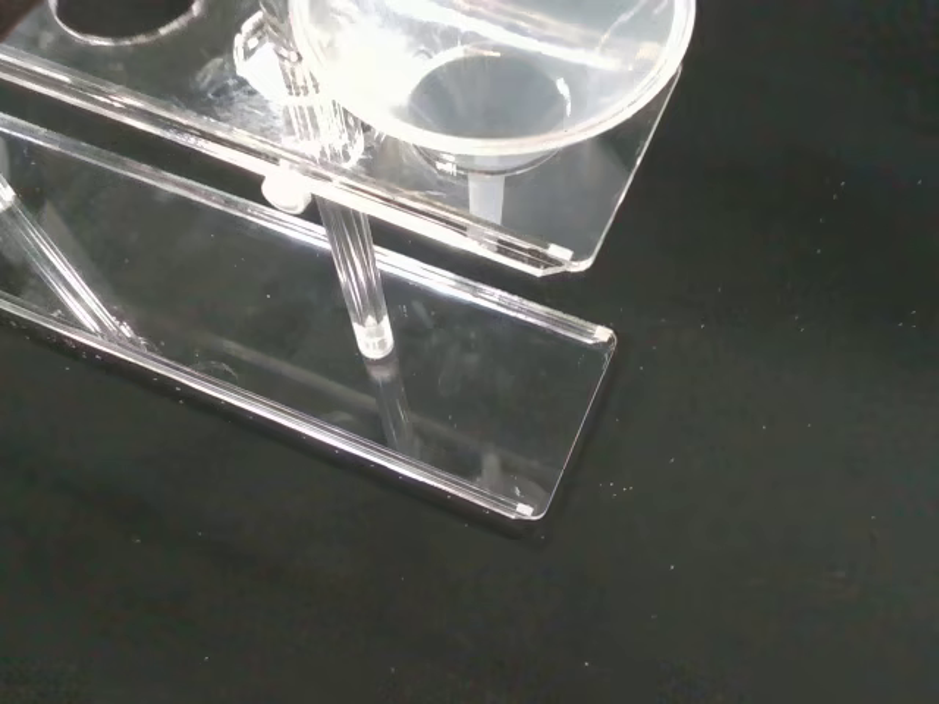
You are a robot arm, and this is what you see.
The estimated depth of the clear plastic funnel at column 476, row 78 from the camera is 24.1 cm.
